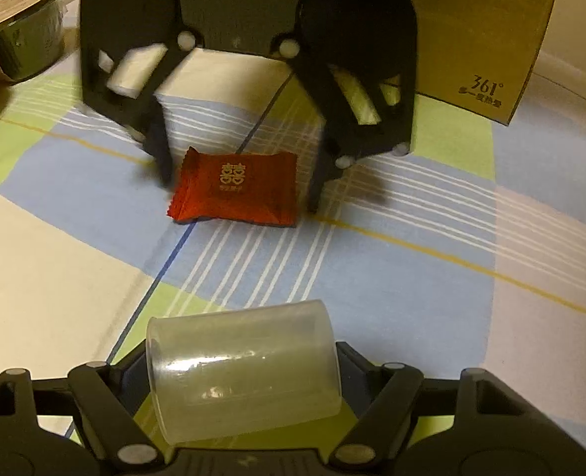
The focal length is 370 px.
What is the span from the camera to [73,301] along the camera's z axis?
0.169m

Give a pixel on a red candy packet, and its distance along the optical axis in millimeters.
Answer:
(237, 187), 207 millimeters

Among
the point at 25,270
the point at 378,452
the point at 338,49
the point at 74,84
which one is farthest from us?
the point at 74,84

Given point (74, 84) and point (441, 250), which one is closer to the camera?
point (441, 250)

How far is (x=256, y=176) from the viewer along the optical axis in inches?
8.35

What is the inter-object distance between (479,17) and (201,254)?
238 millimetres

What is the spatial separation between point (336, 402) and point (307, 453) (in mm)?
64

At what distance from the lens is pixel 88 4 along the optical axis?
111 mm

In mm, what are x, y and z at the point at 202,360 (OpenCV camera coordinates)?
(-29, 40, 114)

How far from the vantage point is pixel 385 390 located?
0.285 ft

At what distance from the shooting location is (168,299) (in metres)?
0.172

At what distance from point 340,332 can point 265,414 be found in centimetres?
6.2

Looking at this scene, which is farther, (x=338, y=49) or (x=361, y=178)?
(x=361, y=178)

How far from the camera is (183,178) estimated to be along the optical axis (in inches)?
8.26

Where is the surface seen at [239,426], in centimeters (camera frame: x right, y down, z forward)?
(-1.7, 6.3, 11.2)

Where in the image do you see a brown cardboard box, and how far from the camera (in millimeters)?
[479,40], 211 millimeters

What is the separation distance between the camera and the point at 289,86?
0.272 meters

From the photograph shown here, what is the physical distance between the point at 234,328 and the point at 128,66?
292 mm

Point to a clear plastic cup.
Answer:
(244,389)

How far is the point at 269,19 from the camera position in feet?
0.383

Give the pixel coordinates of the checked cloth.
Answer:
[5, 249]
